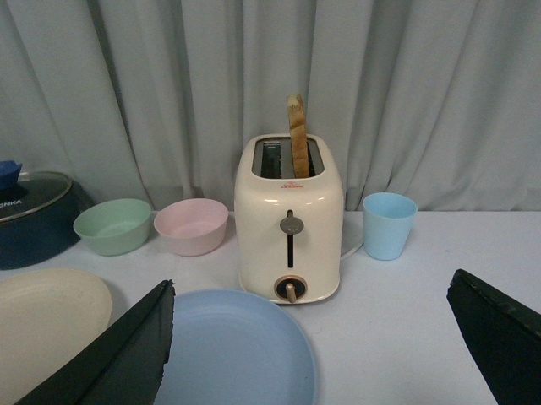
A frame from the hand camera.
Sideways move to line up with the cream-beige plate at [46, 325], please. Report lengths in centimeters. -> left 28.4 centimeters
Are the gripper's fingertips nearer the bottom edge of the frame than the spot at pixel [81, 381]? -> no
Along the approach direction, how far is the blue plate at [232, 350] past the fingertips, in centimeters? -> 16.8 centimeters
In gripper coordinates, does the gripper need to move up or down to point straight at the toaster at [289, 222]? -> down
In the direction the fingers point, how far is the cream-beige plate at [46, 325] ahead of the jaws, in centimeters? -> 20.4 centimeters
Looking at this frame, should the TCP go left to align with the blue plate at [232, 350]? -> yes
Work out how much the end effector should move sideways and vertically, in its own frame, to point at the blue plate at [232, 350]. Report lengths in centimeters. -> left 5.1 centimeters; down 25.8 centimeters
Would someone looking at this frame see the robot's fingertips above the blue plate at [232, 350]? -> yes
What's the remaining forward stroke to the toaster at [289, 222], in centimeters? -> 21.7 centimeters
